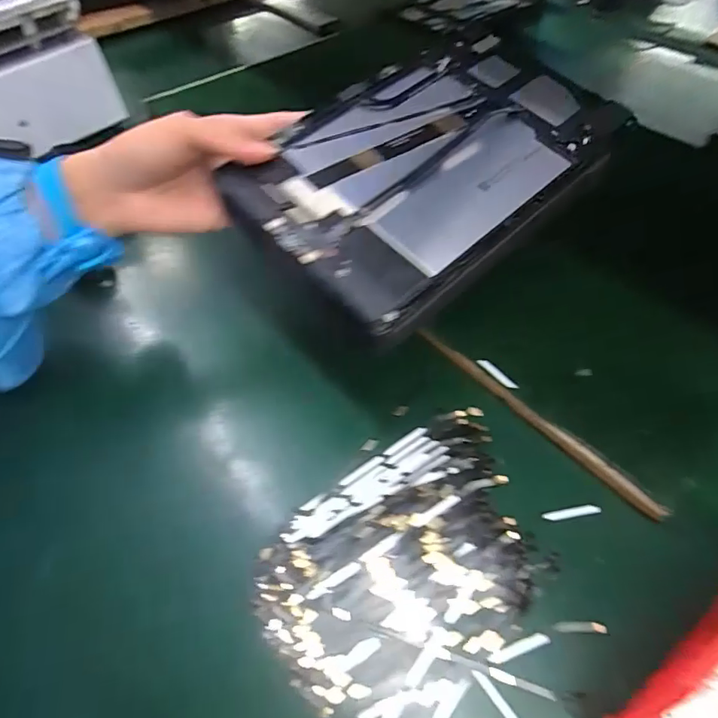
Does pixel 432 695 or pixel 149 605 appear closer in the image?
pixel 432 695

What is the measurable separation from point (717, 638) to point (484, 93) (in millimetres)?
330

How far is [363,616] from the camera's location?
26.4 centimetres

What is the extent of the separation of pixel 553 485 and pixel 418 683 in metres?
0.14

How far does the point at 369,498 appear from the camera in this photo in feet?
1.00

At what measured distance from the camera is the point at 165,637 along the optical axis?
295 mm

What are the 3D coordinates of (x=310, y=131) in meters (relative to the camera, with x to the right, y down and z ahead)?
(-0.031, -0.145, 0.305)

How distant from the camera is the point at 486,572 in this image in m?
0.27

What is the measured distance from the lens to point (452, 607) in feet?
0.87

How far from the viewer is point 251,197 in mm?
280

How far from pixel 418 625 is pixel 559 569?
0.285 feet

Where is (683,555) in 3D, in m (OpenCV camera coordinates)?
(0.187, 0.113, 0.276)

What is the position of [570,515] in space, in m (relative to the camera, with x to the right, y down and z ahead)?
(0.130, 0.096, 0.294)

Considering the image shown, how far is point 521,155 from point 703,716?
304 millimetres

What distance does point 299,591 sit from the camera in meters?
0.27

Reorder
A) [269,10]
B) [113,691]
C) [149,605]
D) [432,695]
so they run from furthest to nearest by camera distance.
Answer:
[269,10], [149,605], [113,691], [432,695]

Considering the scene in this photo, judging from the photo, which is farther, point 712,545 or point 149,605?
point 149,605

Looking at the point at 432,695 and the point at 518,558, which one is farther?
the point at 518,558

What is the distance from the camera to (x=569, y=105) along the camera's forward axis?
0.32 metres

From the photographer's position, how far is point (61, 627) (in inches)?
11.65

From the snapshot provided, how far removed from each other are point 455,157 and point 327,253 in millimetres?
116

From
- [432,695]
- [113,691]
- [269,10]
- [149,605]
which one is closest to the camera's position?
[432,695]

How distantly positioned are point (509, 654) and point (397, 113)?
328 mm
